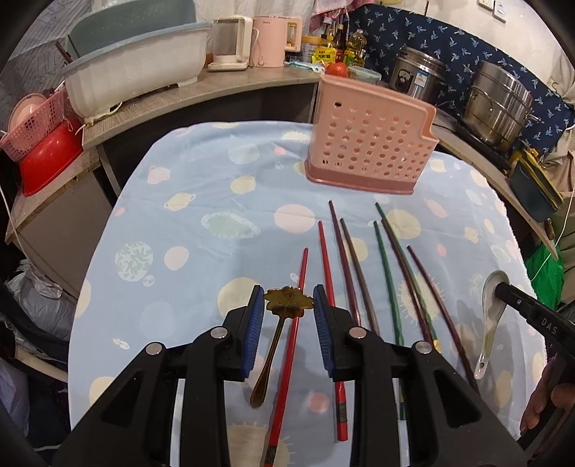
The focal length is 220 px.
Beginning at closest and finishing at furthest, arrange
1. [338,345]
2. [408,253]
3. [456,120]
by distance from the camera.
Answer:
[338,345] < [408,253] < [456,120]

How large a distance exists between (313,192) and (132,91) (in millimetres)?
504

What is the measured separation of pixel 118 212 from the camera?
0.243 meters

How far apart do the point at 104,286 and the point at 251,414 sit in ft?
0.658

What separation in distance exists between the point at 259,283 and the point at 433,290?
20.3cm

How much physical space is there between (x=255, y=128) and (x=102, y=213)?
448mm

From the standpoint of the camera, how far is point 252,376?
0.156m

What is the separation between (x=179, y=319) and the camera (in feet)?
0.582

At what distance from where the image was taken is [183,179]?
0.953 ft

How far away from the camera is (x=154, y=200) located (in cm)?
26.4

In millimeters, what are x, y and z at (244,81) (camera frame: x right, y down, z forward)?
(-119, -412, 490)

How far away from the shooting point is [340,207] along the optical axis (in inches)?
11.24

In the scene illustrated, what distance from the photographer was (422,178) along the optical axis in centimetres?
35.6

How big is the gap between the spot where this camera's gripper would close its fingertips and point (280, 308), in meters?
0.014

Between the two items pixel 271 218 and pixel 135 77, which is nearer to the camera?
pixel 271 218

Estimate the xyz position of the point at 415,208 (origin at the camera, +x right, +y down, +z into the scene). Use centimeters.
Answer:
(19.9, -3.9, 30.2)

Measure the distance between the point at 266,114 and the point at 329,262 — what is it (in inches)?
37.57

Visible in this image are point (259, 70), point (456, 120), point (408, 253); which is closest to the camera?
point (408, 253)

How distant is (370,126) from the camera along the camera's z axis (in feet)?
0.790

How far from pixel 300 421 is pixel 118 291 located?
8.62 inches

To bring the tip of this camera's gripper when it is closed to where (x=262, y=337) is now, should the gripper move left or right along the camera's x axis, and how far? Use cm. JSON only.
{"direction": "left", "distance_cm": 2.2}

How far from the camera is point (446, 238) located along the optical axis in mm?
270

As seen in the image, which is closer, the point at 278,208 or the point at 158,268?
the point at 158,268

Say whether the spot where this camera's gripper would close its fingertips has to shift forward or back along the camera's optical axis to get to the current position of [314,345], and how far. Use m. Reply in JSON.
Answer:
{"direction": "forward", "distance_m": 0.047}

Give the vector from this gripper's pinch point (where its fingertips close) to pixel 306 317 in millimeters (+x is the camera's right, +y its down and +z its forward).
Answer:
(18, 43, 63)

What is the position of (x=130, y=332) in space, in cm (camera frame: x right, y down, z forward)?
(-15.3, 9.7, 15.8)

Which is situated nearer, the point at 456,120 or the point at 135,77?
the point at 135,77
